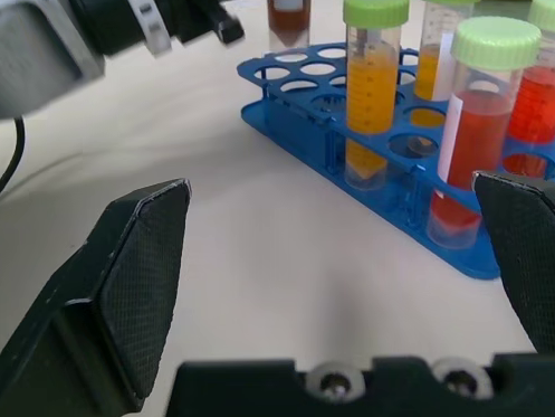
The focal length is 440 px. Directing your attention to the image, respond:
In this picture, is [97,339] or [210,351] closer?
[97,339]

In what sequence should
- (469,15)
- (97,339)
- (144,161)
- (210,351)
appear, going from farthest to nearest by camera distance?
(144,161) > (469,15) > (210,351) > (97,339)

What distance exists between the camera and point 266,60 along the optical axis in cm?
34.2

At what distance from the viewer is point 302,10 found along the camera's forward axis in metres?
0.267

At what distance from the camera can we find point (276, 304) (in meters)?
0.213

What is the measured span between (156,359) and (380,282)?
6.22 inches

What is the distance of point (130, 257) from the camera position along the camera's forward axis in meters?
0.071

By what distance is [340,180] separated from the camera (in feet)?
0.920

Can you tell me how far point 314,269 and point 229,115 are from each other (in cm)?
18.5

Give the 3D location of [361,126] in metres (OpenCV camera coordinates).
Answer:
(0.048, -0.046, 0.248)

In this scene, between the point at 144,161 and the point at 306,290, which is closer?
the point at 306,290

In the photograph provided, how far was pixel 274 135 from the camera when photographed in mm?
329

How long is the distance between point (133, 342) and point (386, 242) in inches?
7.51

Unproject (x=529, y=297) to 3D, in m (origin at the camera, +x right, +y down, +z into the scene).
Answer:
(0.046, 0.016, 0.079)

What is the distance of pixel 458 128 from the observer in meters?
0.190

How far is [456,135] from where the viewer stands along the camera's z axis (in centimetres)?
19.3

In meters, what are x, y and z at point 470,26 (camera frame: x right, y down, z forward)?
(0.078, -0.073, 0.172)

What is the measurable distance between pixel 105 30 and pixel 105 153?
140mm

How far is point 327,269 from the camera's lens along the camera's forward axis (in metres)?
0.229

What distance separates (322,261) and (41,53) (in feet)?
0.543

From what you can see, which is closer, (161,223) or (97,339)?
(97,339)

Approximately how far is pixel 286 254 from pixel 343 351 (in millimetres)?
65

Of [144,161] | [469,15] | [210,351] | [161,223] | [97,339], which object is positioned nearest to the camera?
[97,339]
